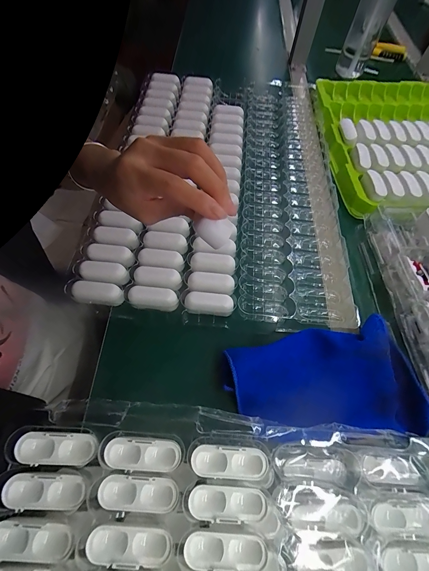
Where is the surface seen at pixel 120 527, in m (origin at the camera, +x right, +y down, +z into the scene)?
(-0.077, 0.198, 0.216)

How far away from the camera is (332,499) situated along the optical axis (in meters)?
0.245

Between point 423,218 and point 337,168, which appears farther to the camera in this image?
point 337,168

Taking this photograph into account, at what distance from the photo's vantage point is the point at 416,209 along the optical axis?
42.3 cm

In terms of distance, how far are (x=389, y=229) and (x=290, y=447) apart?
0.356 metres

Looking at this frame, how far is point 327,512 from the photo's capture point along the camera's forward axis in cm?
24.3

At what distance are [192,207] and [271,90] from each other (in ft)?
1.942

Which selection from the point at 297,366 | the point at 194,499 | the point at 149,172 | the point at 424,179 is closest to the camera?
the point at 149,172

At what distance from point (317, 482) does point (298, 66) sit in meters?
0.939

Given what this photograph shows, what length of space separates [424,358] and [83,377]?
1.513 ft

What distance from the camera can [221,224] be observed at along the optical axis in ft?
0.699

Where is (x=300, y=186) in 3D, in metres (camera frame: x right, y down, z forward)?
(0.156, -0.180, 0.482)

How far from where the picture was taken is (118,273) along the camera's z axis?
14.47 inches

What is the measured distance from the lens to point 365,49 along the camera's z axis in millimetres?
752

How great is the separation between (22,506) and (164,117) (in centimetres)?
60.5

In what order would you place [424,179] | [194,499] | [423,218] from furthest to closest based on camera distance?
[424,179], [423,218], [194,499]

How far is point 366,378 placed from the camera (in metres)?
0.302

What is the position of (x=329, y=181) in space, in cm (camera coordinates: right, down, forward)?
(20.9, -18.9, 48.0)

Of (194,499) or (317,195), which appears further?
(317,195)

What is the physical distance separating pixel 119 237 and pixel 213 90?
17.72 inches

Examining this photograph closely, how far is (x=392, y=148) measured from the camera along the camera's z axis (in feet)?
1.696

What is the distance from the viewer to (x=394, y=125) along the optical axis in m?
0.544
